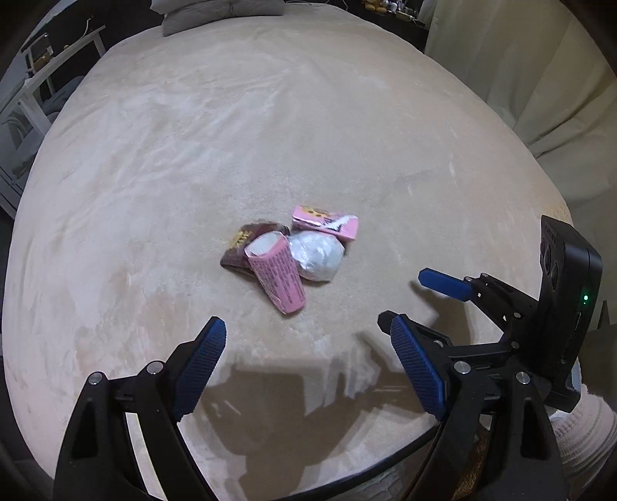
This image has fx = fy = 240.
Along the viewing direction, how far away is the crumpled white wad? Reply in plain English. -> 19.7 centimeters.
The torn pink wrapper at (325, 223) and the beige bed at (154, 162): distance? Reply in plain English. -> 25.9 centimeters or so.
Measure longest side of the pink printed packet. Reply in plain English. -> Probably 7.1 centimeters.
Before the grasp: does the pink printed packet fit within a 4.5 centimeters grip aperture? Reply YES or NO. -> YES
